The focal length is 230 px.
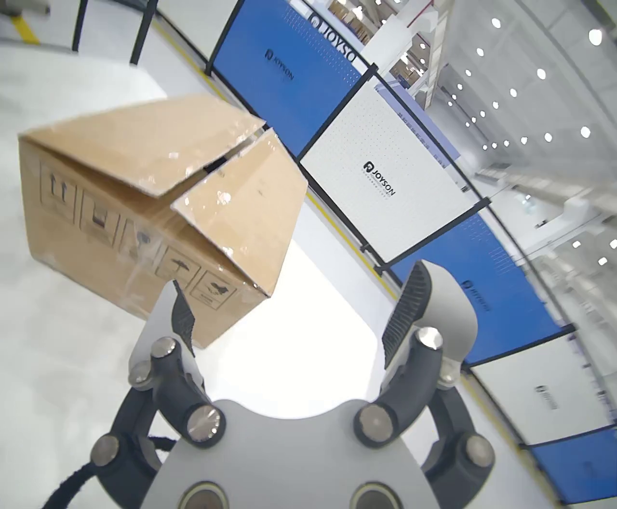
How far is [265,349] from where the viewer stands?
1.271 ft

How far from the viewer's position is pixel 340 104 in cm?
217.7

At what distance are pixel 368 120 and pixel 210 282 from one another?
2447mm

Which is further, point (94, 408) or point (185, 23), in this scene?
point (185, 23)

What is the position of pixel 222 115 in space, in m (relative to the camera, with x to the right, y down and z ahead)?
(-0.114, -0.227, 0.358)

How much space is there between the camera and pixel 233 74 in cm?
244.2

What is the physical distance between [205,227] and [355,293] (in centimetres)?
185.8

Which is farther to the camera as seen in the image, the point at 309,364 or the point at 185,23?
the point at 185,23

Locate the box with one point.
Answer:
(159, 202)

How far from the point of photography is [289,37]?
207.7 cm

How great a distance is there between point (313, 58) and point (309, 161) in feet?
3.177

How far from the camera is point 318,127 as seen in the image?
2.351 m

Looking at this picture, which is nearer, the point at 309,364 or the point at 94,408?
the point at 94,408

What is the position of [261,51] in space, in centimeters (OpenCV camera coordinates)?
(-33.6, -212.3, 222.7)

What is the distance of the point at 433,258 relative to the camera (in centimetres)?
229.9

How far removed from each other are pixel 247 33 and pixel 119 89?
100.42 inches

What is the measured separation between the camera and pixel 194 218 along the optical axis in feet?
0.696

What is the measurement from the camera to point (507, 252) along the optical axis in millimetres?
1979
